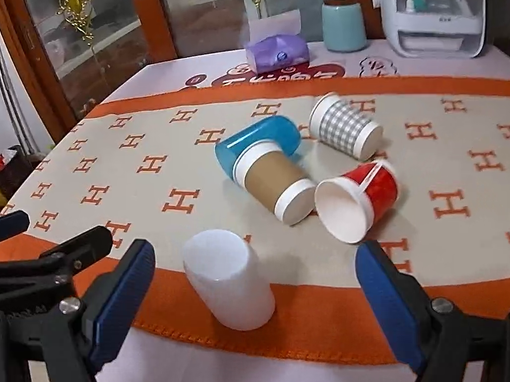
Along its longest axis, how long is the brown paper cup seen at column 280, row 185?
=> 10.1 centimetres
How wide is the brown paper cup seen at column 280, row 185, for grasping purposes?
=> 5.7 centimetres
Tell me: the white plastic cup seen at column 222, row 268 or the red cup seen at column 351, row 200, which is nearer the camera?
=> The white plastic cup
